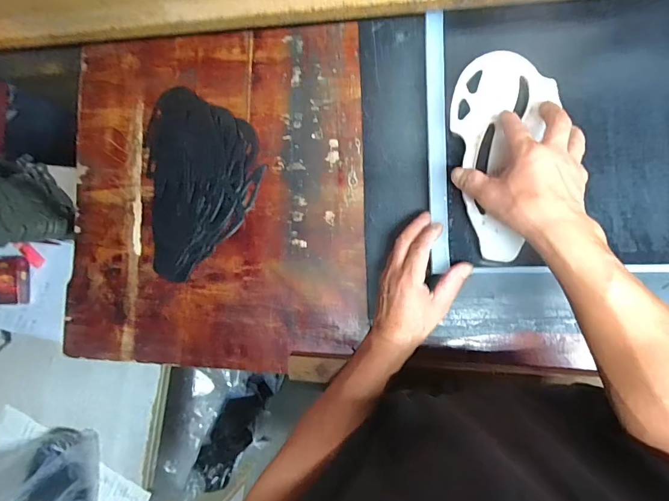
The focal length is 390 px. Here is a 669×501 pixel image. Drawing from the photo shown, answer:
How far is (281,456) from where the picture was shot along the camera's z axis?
0.384 meters

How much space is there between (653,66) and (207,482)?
135.0 cm

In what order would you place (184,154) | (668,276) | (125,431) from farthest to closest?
(125,431)
(184,154)
(668,276)

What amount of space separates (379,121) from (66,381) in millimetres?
764

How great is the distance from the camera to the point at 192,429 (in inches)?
40.81

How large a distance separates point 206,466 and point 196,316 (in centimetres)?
80.7

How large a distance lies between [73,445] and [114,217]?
43.8 cm

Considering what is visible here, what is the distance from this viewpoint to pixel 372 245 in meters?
0.523

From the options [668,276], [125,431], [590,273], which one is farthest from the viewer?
[125,431]

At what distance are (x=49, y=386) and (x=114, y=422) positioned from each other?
16.4 centimetres

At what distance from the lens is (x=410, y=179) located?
20.16 inches

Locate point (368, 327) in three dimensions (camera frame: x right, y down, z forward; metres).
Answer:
(0.046, 0.104, 0.520)

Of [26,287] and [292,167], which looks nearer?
[292,167]

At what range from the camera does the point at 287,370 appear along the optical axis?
1.742 feet

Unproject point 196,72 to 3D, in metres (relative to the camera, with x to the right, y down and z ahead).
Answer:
(-0.203, -0.263, 0.580)

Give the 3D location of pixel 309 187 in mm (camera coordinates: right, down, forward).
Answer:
(-34, -89, 547)

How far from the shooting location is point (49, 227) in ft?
2.162

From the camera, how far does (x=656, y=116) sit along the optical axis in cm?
43.6

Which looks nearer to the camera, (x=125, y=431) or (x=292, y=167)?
(x=292, y=167)

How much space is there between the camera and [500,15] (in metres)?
0.483

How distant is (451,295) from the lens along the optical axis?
1.466 ft

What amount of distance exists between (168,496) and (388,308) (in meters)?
0.969
